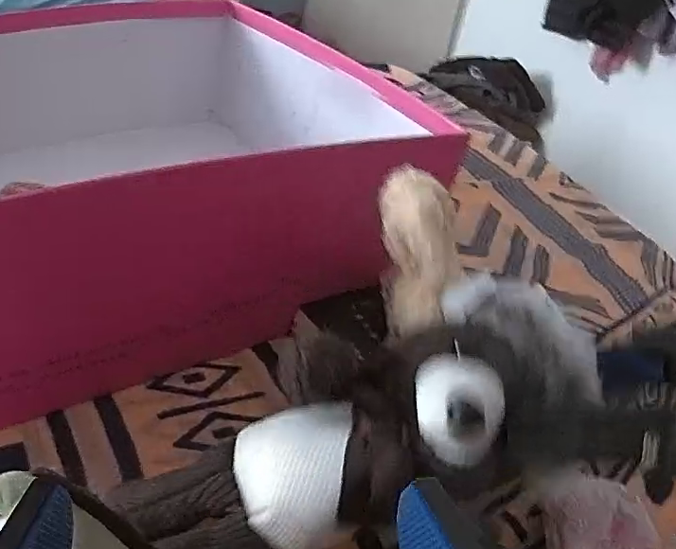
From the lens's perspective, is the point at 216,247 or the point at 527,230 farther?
the point at 527,230

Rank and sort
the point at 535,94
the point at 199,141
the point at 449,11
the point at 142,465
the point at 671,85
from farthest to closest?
1. the point at 449,11
2. the point at 535,94
3. the point at 671,85
4. the point at 199,141
5. the point at 142,465

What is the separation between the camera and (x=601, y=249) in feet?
1.540

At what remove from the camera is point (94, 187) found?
0.161 metres

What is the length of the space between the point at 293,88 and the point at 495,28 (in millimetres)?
1634

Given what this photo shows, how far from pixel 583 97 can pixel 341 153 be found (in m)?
1.617

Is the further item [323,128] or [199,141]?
[199,141]

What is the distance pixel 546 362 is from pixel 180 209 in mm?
126

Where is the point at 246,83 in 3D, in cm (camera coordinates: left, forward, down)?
(6.4, 41.9, -14.4)

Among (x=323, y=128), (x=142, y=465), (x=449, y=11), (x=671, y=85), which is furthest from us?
(x=449, y=11)

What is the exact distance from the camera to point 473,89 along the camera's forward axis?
161.7 centimetres

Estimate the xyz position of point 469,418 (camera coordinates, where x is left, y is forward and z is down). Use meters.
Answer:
(-0.036, 0.151, 0.038)

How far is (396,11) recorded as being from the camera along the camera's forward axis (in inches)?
80.71

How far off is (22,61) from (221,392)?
25.9 centimetres

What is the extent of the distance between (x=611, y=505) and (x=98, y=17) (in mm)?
404

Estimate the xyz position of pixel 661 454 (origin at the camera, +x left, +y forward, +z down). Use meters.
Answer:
(-0.086, 0.130, 0.043)

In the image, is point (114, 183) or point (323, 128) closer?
point (114, 183)

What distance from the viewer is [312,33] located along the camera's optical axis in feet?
7.996

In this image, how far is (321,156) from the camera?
217 millimetres

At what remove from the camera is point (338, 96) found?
35.4 centimetres

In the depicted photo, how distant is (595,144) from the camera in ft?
5.203

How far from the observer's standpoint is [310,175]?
22.0 centimetres

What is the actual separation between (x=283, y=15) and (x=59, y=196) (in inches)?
100.07
